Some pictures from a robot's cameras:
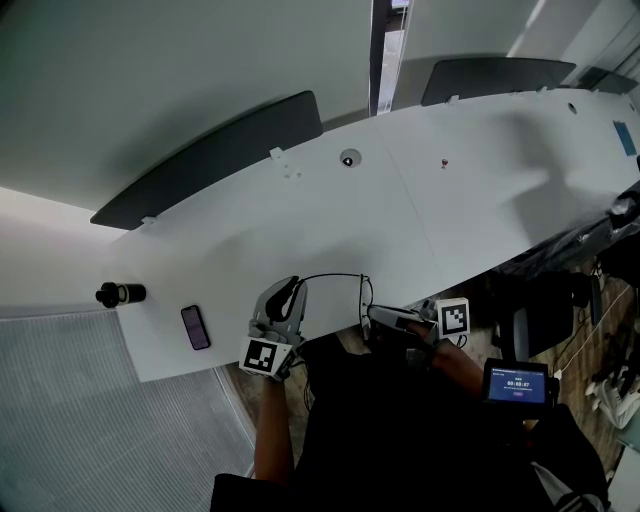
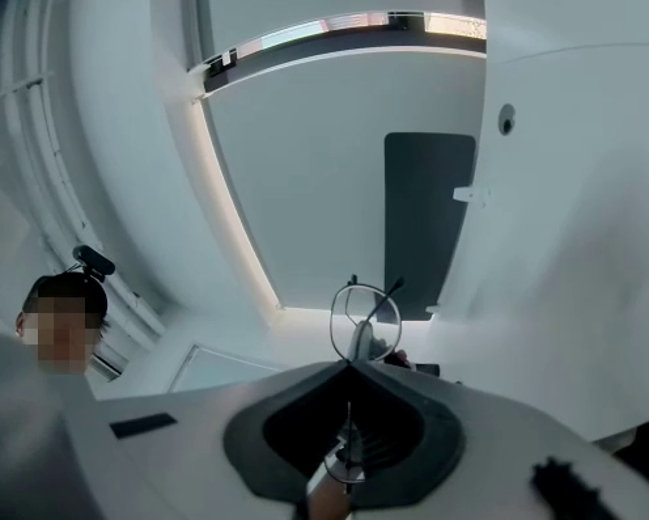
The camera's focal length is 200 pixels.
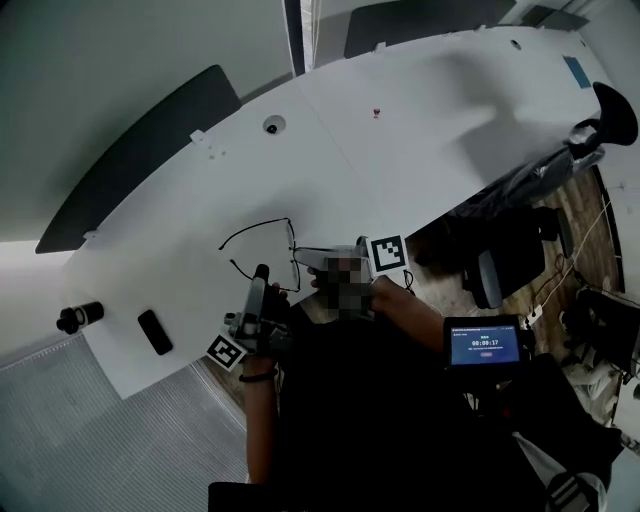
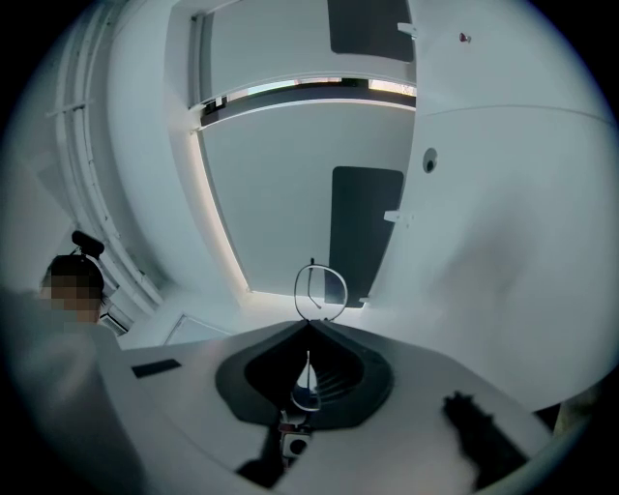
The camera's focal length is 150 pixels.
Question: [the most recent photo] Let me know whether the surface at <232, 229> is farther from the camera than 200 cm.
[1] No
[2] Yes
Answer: 1

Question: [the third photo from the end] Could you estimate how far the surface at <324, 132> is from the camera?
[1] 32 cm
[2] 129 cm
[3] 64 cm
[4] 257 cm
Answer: 3

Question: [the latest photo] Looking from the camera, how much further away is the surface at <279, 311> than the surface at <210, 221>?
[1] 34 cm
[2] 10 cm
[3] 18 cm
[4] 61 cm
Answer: 1

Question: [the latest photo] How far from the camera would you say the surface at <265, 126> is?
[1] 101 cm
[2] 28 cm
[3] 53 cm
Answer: 3

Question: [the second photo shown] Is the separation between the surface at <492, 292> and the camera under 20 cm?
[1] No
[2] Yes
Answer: 1

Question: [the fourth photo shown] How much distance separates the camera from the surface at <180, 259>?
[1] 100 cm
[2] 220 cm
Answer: 1

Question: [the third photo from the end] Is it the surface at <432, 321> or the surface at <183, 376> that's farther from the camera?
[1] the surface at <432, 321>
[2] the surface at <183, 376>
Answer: 2

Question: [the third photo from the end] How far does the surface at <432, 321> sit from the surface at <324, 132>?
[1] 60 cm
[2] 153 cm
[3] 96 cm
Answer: 3

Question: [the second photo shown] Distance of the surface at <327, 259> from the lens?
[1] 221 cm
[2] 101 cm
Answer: 2

